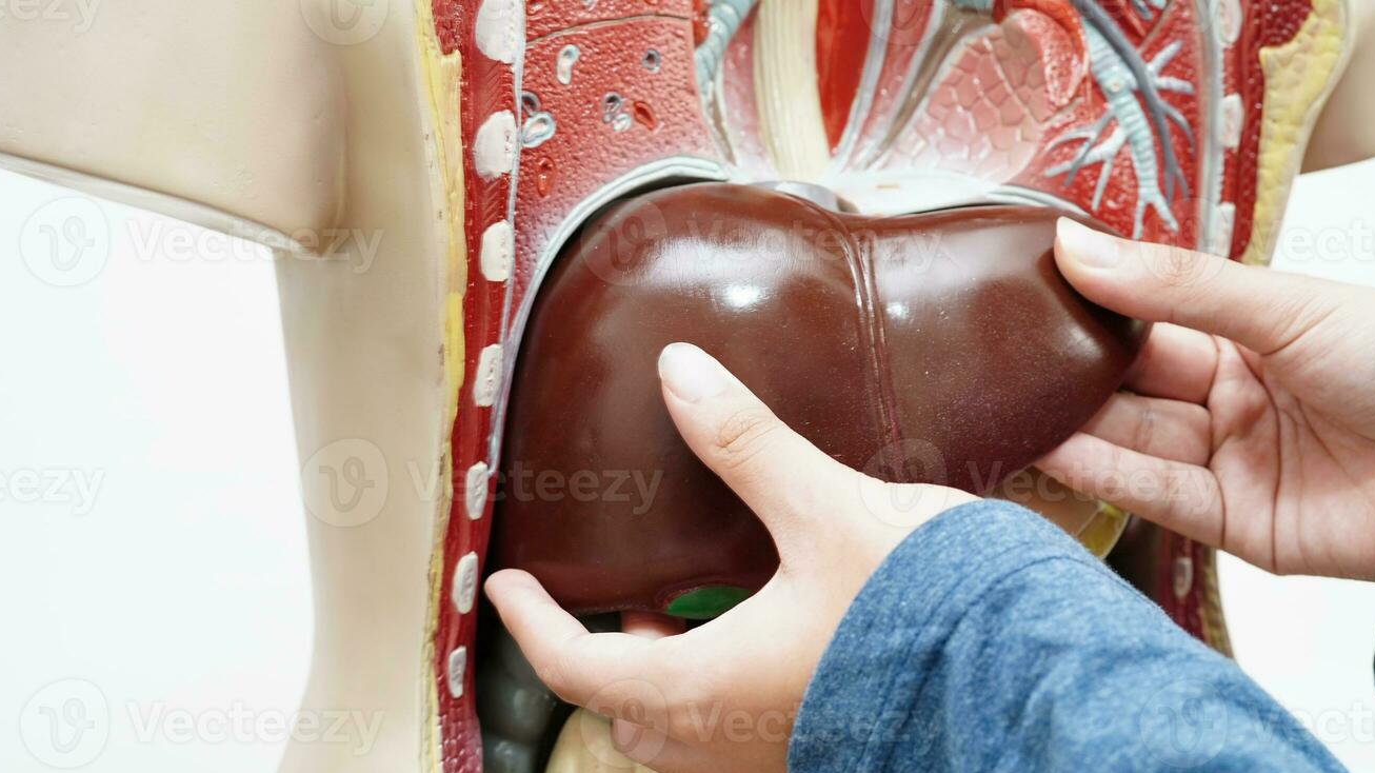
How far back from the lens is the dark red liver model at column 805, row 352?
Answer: 61.4 centimetres
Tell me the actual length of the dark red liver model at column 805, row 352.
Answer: 19.0 centimetres
